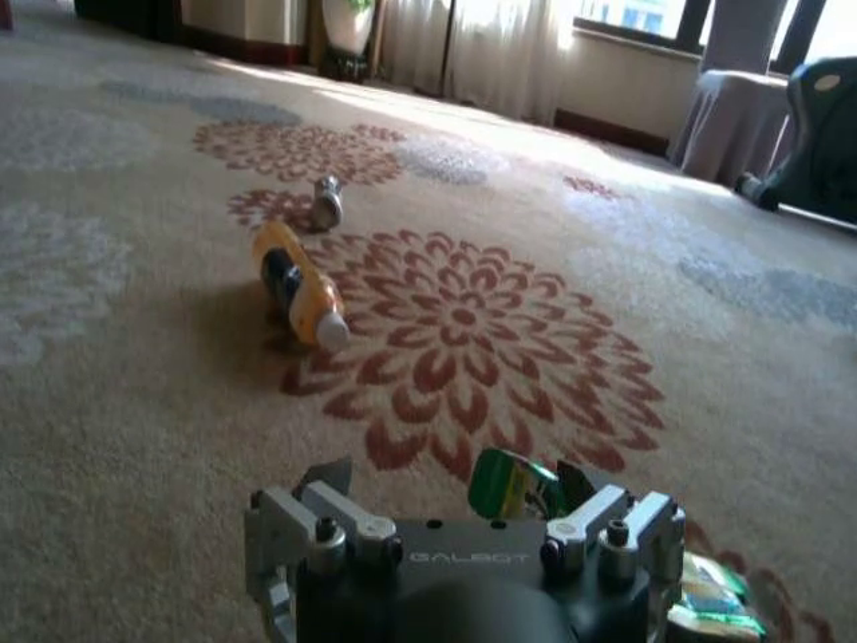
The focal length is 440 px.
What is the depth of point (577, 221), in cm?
116.7
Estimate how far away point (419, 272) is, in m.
0.74
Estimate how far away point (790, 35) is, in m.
2.62
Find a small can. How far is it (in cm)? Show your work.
Position in the image: (326, 202)
Opposite edges: (327, 176), (327, 229)
Span in the image = 229 − 176 = 53 px
True span ≈ 9.4 cm
Distance = focal length × true span / span in the image = 440 × 9.4 / 53 = 78.0 cm
